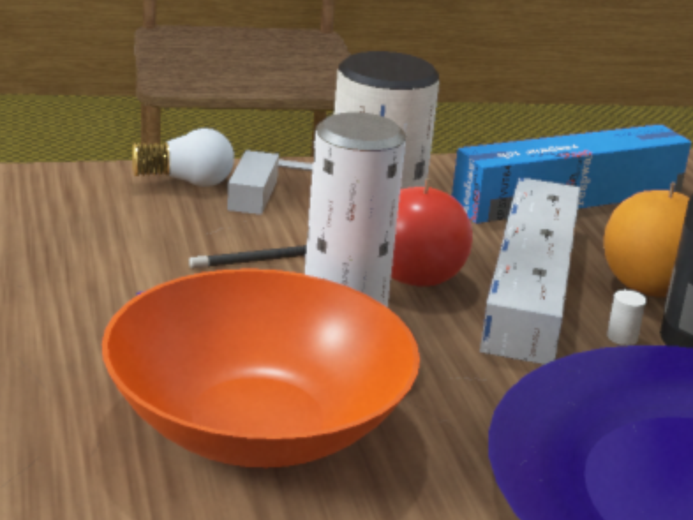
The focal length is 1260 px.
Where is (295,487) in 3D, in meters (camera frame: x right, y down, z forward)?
(-0.026, 0.116, 0.649)

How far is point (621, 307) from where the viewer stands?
79.4 centimetres

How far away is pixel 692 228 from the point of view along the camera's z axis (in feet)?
2.523

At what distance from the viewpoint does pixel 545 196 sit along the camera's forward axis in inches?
35.83

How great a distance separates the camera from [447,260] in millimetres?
818

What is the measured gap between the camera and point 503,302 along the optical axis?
76.6 cm

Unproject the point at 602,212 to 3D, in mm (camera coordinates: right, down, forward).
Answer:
(198, -37, 981)

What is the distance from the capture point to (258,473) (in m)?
0.657

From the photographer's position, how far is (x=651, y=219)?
828 mm

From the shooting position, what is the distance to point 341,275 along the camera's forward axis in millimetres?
753

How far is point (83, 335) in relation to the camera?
2.492ft

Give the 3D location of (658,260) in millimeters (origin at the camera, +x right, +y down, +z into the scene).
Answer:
(203, 0, 824)
